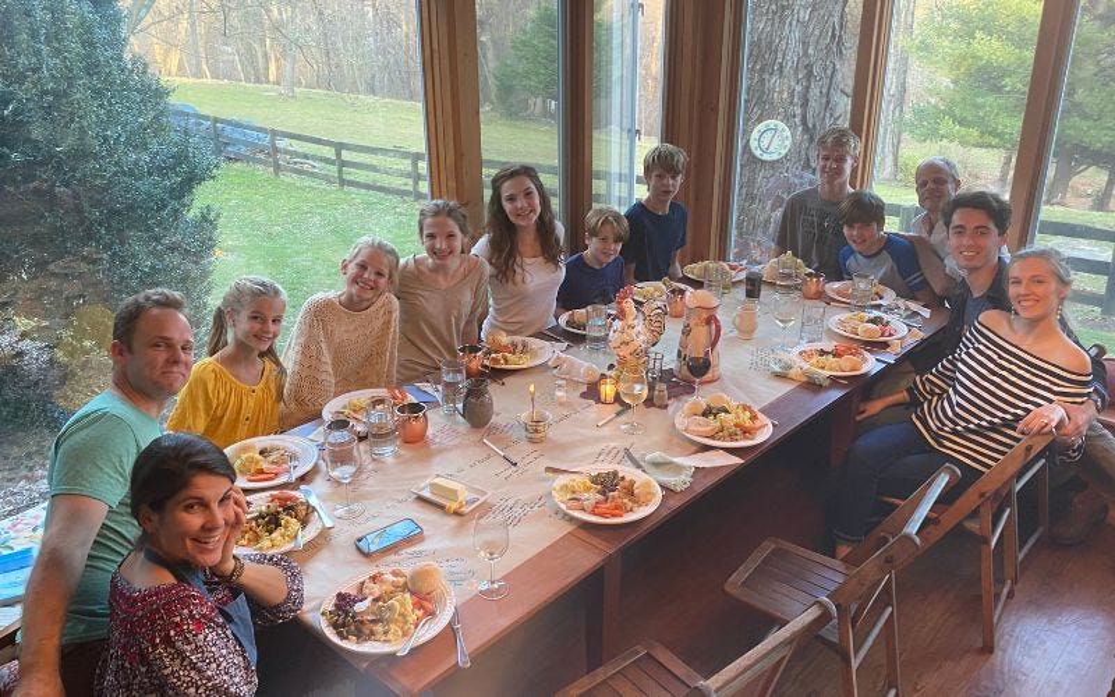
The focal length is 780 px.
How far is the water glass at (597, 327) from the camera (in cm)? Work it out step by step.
Edge pixels: (597, 304), (597, 350)
True size ~ 17.1 cm
Size in pixels = 350 - 304 = 46 px
Distance = focal length * true size / size in pixels = 780 * 17.1 / 46 = 290.0 cm
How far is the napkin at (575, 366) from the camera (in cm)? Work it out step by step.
Edge pixels: (550, 361), (599, 378)
True size ~ 17.6 cm
Size in pixels = sqrt((599 - 550)**2 + (378 - 361)**2) = 52 px
Distance = focal length * true size / size in pixels = 780 * 17.6 / 52 = 264.0 cm
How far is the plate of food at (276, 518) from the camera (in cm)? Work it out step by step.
Edge pixels: (244, 526), (326, 526)
True size ~ 18.6 cm
Size in pixels = 326 - 244 = 82 px
Distance = focal length * true size / size in pixels = 780 * 18.6 / 82 = 176.9 cm
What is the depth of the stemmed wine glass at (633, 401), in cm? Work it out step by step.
Edge pixels: (633, 372), (633, 435)
True size ~ 18.4 cm
Size in pixels = 435 - 372 = 63 px
Distance = focal length * true size / size in pixels = 780 * 18.4 / 63 = 227.8 cm
